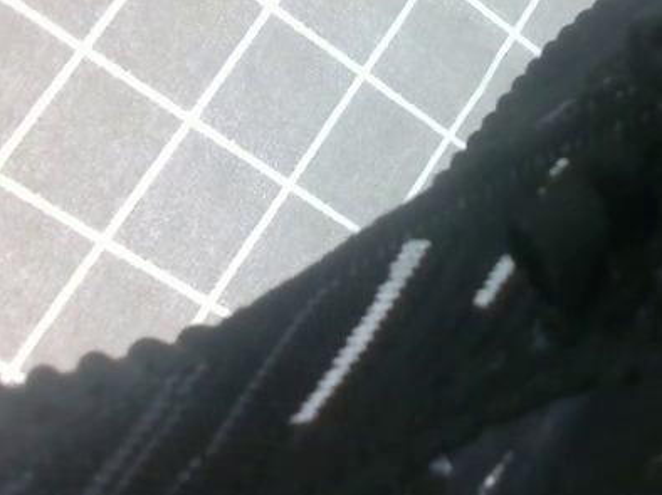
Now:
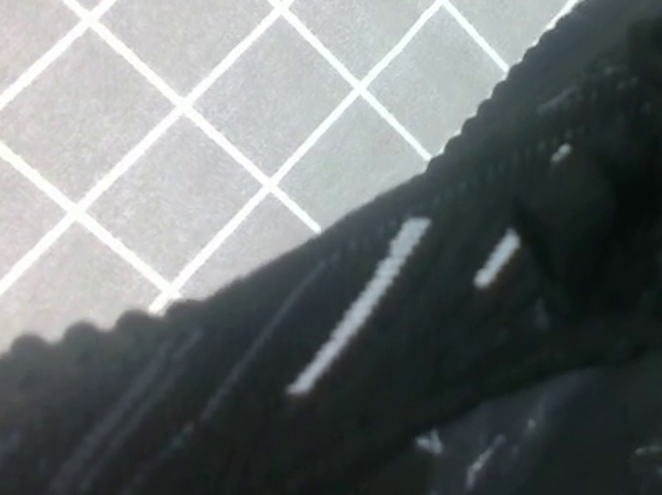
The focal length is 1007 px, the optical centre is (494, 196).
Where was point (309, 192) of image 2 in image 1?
[330, 185]
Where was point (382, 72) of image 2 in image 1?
[383, 54]
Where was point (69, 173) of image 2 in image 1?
[90, 203]
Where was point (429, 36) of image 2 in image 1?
[425, 9]
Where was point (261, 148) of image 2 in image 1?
[274, 149]
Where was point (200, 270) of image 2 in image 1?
[234, 279]
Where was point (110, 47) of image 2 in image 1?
[108, 73]
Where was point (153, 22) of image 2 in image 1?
[147, 41]
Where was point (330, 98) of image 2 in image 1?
[335, 88]
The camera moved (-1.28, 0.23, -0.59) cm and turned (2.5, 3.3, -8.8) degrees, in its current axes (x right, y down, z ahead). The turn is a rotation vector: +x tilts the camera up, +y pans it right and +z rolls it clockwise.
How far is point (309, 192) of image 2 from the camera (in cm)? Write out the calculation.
Same point in image 1: (330, 185)
Lens distortion: small
Without the rotation = (330, 185) rotated by (-2.5, -3.3, 8.8) degrees = (270, 199)
Shift in x = 270 - 309 = -39 px
Pixels from centre = 270 - 494 = -224 px
Depth = (focal length * move right - pixels from centre * move ahead) / shift = (1007 * (-1.28) - (-224) * (-0.59)) / (-39) = (-1288.96 - 132.16) / (-39) = -1421.12 / (-39) = 36.4 cm
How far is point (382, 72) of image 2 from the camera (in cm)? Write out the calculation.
Same point in image 1: (383, 54)
Lens distortion: small
Without the rotation = (383, 54) rotated by (-2.5, -3.3, 8.8) degrees = (345, 78)
Shift in x = 345 - 382 = -37 px
Pixels from centre = 345 - 494 = -149 px
Depth = (focal length * move right - pixels from centre * move ahead) / shift = (1007 * (-1.28) - (-149) * (-0.59)) / (-37) = (-1288.96 - 87.91) / (-37) = -1376.87 / (-37) = 37.2 cm
